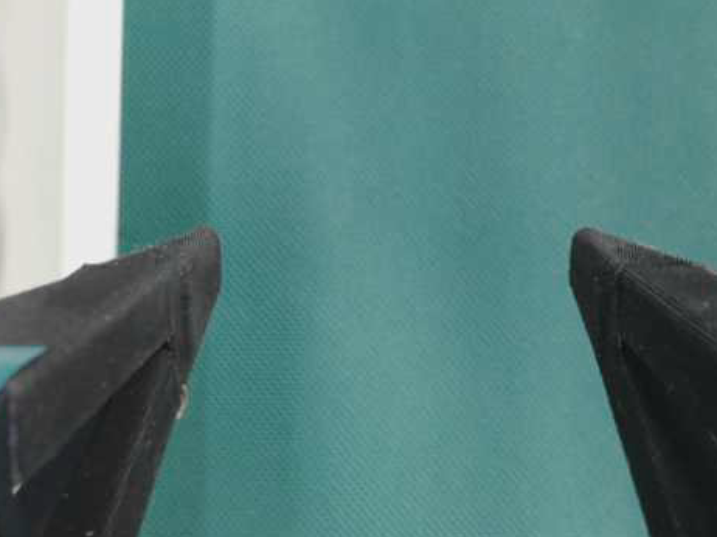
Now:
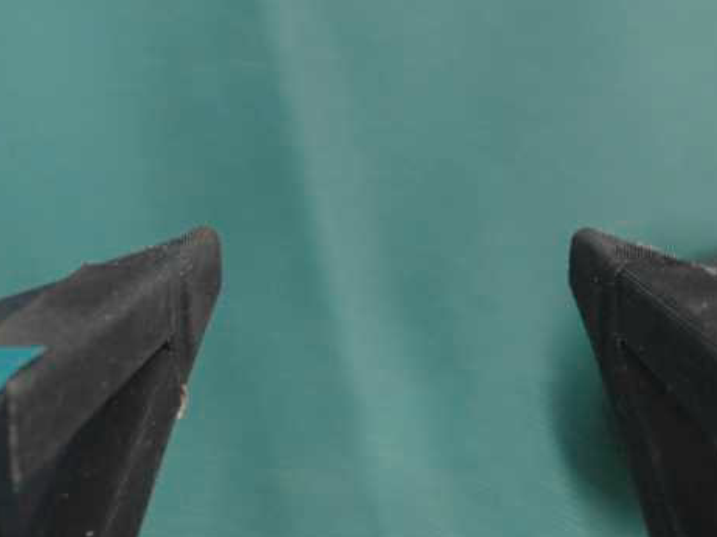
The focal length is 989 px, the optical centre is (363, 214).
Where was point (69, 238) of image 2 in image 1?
[514, 314]
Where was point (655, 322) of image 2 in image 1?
on the gripper
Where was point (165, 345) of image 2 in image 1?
on the gripper
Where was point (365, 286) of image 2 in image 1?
out of view
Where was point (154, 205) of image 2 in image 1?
hidden
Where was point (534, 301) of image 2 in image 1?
out of view
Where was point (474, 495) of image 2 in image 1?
out of view
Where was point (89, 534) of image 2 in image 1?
on the gripper
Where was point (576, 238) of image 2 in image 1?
on the gripper
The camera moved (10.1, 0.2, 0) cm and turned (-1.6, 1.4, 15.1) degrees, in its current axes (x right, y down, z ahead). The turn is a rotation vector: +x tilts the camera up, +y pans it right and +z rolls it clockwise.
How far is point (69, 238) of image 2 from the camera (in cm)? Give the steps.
Same point in image 1: (514, 314)
Lens distortion: small
With the camera's turn undone = (514, 314) rotated by (1.6, -1.4, -15.1) degrees = (506, 247)
Parallax in x = 506 - 69 = 437 px
Pixels from centre = 506 - 363 = 143 px
Depth = (focal length * move right - pixels from centre * move ahead) / parallax = (989 * 10.1 - 143 * 0) / 437 = (9988.9 - 0) / 437 = 9988.9 / 437 = 22.9 cm
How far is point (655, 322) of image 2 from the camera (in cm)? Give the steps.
Same point in image 1: it moves with the camera, so can't triangulate
Depth ~ 12.6 cm
